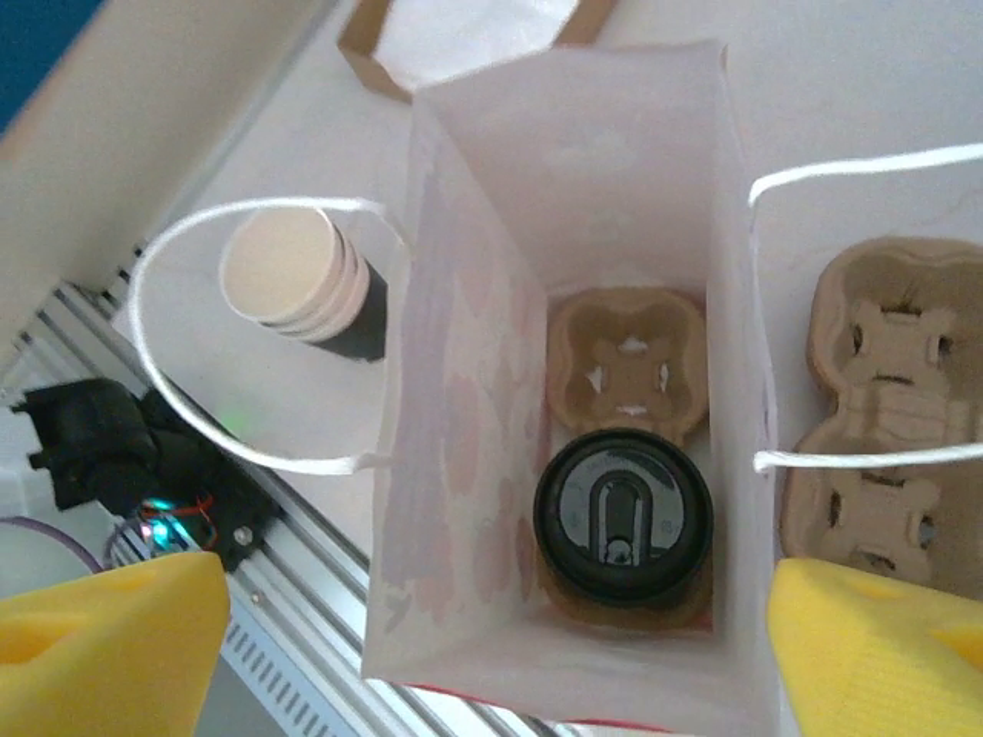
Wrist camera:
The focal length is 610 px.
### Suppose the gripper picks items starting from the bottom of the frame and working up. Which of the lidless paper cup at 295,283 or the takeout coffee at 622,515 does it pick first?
the takeout coffee

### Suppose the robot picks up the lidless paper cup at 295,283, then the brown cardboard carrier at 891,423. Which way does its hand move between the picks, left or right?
right

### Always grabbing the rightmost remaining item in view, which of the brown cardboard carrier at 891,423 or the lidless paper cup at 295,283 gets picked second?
the lidless paper cup

